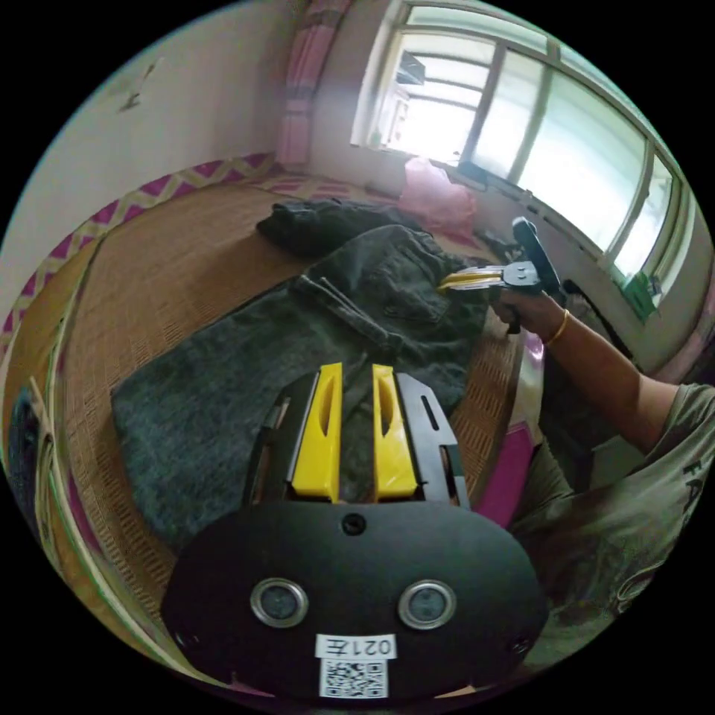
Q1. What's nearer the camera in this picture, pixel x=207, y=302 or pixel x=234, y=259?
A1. Pixel x=207, y=302 is closest.

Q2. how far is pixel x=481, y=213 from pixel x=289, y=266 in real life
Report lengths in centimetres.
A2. Roughly 125.6 centimetres in a straight line.

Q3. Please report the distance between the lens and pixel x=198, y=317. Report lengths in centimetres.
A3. About 30.4 centimetres from the camera.

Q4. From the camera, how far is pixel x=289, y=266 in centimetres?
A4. About 43.2 centimetres.

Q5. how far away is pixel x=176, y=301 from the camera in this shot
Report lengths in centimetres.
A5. Looks like 31.8 centimetres.

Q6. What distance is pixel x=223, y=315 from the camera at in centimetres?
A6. 31.1 centimetres or so.

